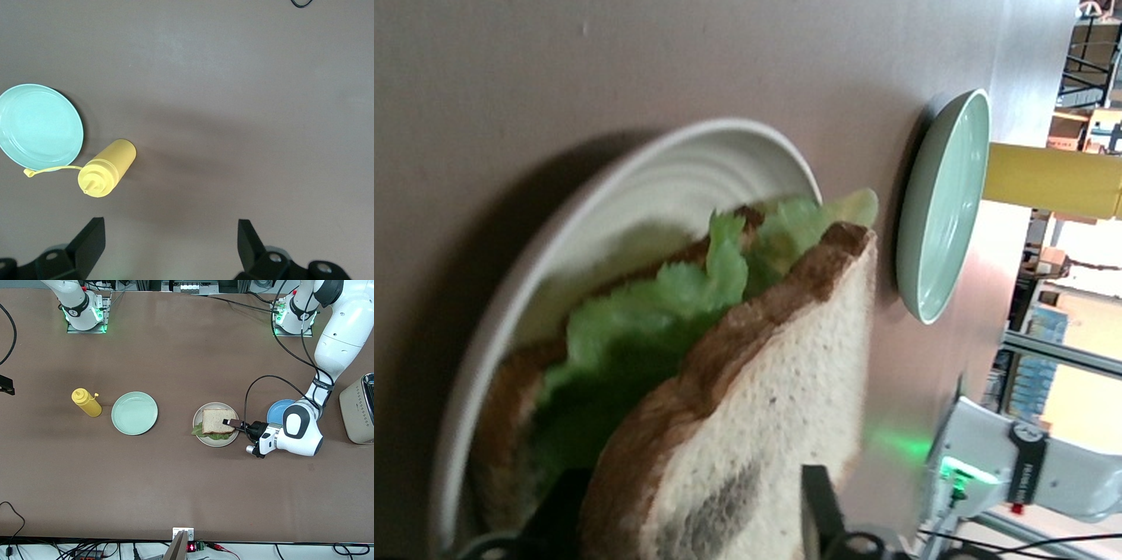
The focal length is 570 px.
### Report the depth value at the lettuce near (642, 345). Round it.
6 inches

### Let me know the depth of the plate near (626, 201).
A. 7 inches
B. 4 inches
A. 7 inches

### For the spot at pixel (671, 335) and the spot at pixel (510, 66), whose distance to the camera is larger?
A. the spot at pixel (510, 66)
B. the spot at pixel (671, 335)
B. the spot at pixel (671, 335)

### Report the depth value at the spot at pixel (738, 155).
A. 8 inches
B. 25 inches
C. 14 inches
A. 8 inches

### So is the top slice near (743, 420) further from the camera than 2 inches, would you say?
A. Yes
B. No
A. Yes

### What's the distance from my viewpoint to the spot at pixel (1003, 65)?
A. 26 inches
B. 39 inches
A. 26 inches

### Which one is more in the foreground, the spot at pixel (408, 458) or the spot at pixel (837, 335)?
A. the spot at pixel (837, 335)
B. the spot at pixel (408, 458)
B. the spot at pixel (408, 458)

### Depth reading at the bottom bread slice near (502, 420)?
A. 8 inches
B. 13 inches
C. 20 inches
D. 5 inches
D. 5 inches

